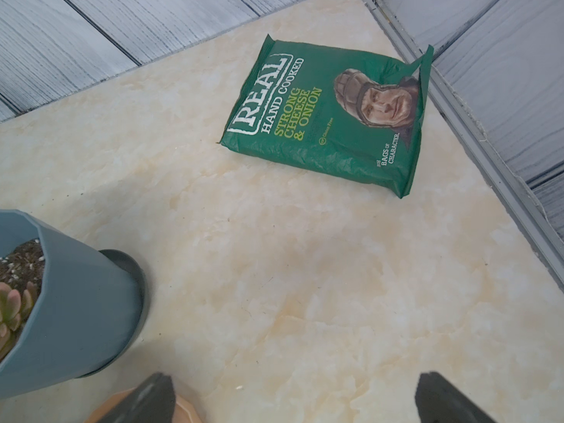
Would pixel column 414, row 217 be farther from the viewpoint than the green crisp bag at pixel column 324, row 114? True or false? False.
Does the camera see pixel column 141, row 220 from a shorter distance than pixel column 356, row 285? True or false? False.
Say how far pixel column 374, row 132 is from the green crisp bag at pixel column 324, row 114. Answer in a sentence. In the real scene, pixel column 374, row 132 and the green crisp bag at pixel column 324, row 114 are separated by 2.5 inches, point to point.
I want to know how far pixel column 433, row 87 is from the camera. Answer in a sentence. The distance between the lens and pixel column 433, row 87 is 15.0 inches.
